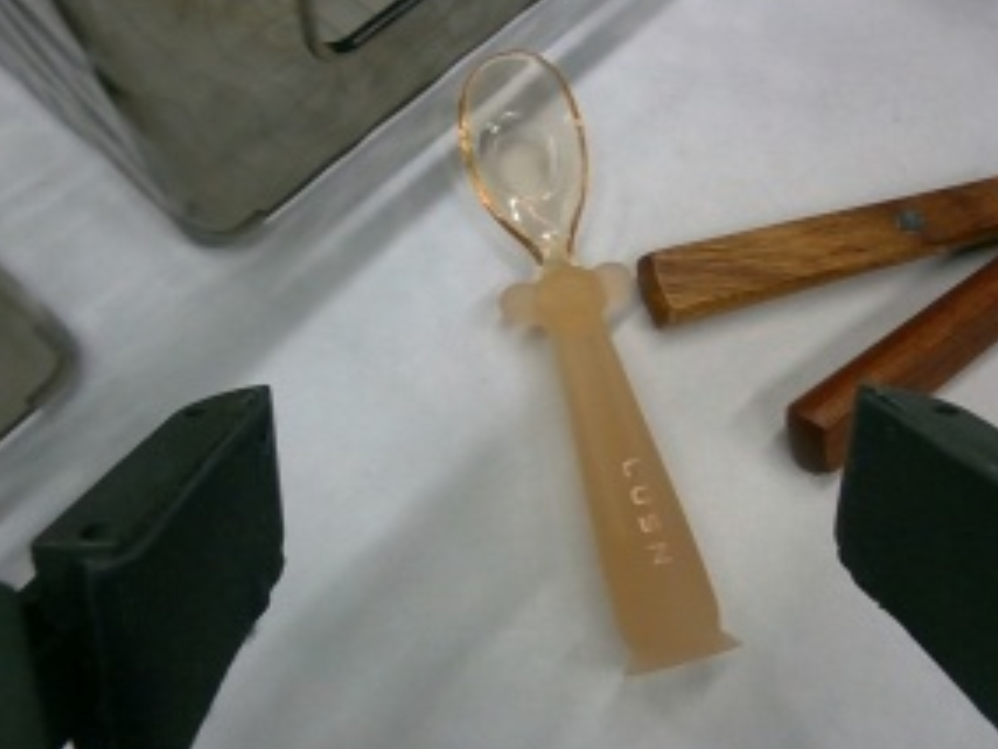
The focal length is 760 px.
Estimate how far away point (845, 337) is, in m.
0.17
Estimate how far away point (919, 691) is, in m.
0.14
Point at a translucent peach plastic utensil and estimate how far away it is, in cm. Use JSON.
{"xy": [523, 148], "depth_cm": 17.9}
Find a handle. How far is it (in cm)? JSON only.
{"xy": [709, 278], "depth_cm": 15.9}
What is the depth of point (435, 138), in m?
0.18
